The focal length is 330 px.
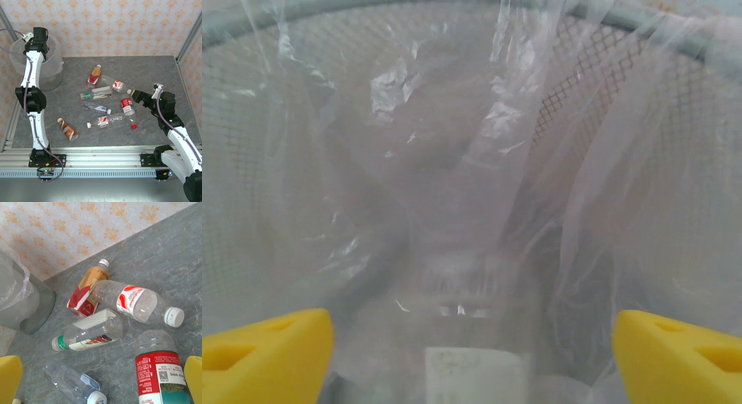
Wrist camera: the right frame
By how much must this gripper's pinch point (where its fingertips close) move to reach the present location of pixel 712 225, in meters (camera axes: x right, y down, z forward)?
(0.083, -0.027, 0.020)

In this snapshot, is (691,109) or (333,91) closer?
(691,109)

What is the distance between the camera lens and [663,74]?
0.110 m

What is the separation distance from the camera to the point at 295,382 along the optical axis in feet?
0.252

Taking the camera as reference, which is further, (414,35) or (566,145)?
(566,145)

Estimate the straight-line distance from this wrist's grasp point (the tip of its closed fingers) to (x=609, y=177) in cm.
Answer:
9.5

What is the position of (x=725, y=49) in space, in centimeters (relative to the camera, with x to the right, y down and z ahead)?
(7.6, -4.5, 9.7)

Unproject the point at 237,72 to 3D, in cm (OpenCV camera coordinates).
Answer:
(-7.5, -4.3, 10.8)

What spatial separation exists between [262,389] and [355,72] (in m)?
0.112

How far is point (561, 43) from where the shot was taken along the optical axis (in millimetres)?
121

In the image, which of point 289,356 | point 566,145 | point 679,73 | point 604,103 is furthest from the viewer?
point 566,145

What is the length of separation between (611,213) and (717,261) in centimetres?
5.0

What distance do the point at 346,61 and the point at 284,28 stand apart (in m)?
0.023

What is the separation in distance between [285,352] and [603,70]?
132 millimetres

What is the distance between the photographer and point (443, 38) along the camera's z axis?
0.411 ft

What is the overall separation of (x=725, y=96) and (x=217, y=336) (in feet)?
0.498

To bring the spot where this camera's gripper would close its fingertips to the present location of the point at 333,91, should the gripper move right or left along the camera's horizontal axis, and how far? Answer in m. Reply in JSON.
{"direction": "left", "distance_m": 0.057}

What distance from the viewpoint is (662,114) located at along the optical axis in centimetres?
11.7

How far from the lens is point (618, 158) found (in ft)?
0.459

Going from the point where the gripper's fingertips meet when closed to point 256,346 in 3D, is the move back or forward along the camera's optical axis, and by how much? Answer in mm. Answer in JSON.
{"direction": "back", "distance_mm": 24}

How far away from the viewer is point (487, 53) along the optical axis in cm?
13.1

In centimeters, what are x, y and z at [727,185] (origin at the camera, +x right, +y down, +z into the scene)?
(8.5, -0.6, 10.7)

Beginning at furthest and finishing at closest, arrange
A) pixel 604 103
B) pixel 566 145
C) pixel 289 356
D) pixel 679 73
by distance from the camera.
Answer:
pixel 566 145 > pixel 604 103 > pixel 679 73 > pixel 289 356

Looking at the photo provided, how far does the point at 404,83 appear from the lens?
0.142 metres

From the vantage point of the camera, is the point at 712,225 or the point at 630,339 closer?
the point at 630,339

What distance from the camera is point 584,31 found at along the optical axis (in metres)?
0.116
